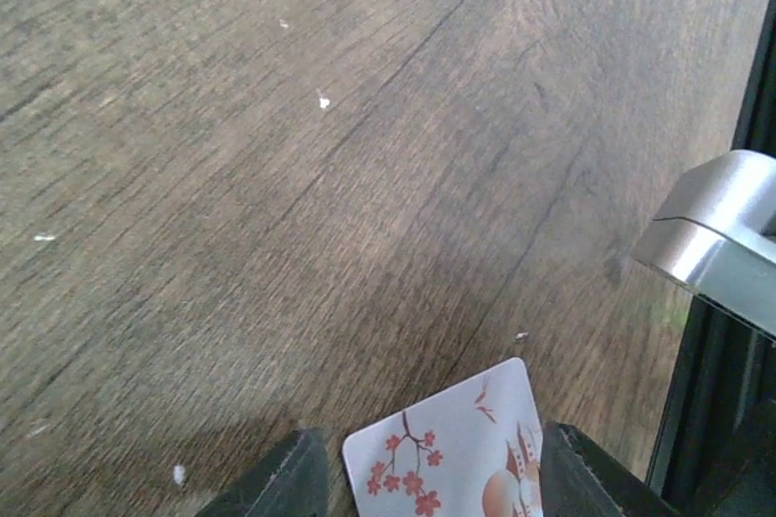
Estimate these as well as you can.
The fingertips would draw even with the white card at pixel (445, 471) after a forward move of 0.6 inches.
To be in line with the white card at pixel (445, 471), the fingertips should slide 0.1 inches to the right.
